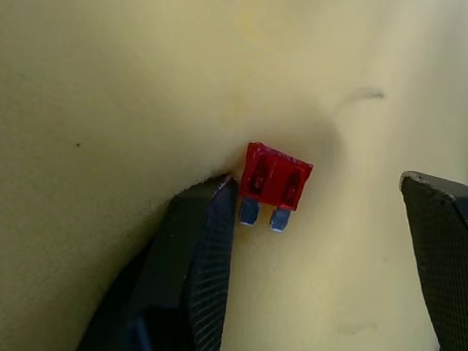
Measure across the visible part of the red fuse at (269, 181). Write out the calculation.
True span ≈ 1.8 cm
Edges: (253, 224), (281, 153)
Apparent span = √((281 - 253)² + (224 - 153)²) = 76 px
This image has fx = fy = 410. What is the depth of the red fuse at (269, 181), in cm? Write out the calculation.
Depth = focal length · true span / apparent span = 410 · 1.8 / 76 = 9.7 cm
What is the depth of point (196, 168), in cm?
8.7
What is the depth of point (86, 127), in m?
0.070
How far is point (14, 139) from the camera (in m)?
0.063
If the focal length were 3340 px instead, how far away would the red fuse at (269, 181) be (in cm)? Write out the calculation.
Depth = focal length · true span / apparent span = 3340 · 1.8 / 76 = 79.1 cm
